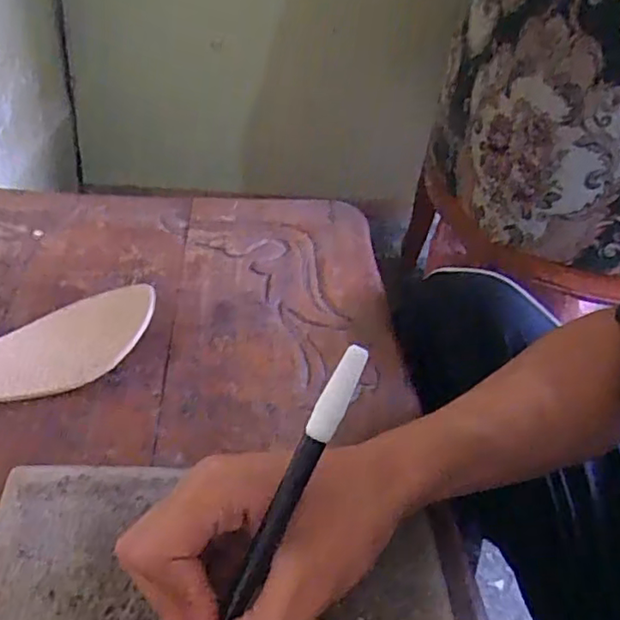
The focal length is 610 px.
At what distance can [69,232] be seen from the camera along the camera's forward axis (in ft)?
1.788

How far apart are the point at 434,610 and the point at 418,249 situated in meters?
1.136

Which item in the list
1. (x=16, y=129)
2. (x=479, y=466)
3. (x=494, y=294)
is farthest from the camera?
(x=16, y=129)

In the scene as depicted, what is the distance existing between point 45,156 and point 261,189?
90.4 centimetres

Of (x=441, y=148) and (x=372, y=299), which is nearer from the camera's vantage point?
(x=372, y=299)

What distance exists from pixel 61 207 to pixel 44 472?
0.325m

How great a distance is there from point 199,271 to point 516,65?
48.3 cm

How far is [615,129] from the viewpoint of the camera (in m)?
0.683

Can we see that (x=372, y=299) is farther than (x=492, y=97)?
No

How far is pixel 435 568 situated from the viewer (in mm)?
297

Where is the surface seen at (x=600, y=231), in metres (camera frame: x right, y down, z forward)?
(0.355, -0.095, 0.754)

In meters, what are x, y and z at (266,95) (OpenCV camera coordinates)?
(-0.111, -0.535, 1.562)

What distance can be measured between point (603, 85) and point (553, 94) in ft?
0.168

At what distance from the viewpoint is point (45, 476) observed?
1.040 feet

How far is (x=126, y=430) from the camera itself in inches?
14.52

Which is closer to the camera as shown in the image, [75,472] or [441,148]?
[75,472]

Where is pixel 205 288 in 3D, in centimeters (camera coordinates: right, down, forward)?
(-8.6, -1.7, 49.5)

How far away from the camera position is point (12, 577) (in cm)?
27.1

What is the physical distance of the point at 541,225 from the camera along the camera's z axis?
771 mm

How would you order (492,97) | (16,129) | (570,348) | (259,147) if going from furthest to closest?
(259,147) > (16,129) > (492,97) > (570,348)

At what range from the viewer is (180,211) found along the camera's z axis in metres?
0.587

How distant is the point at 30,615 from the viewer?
0.260 m

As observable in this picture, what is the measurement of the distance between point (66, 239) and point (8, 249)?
1.98 inches
